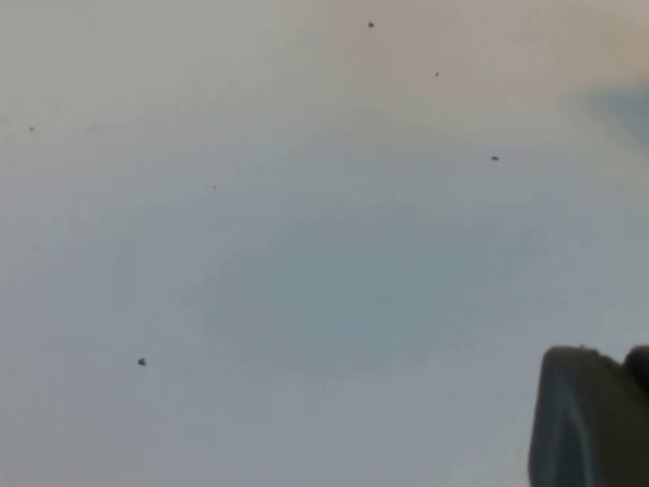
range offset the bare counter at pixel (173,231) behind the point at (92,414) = 2.0 inches.
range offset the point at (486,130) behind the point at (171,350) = 2.8 inches.
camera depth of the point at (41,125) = 14.2 inches.
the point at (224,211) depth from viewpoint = 12.9 inches.
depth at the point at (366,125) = 14.2 inches.
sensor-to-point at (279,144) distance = 13.9 inches.
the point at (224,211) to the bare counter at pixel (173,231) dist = 0.8 inches.
